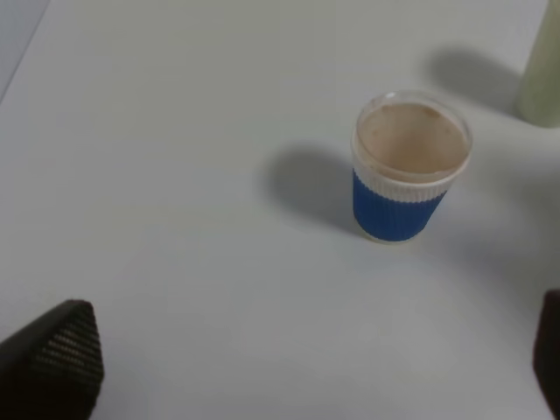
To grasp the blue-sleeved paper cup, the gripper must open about 6.9 centimetres.
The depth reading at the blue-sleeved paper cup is 32.7 centimetres.
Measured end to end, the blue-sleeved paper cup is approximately 10.6 centimetres.
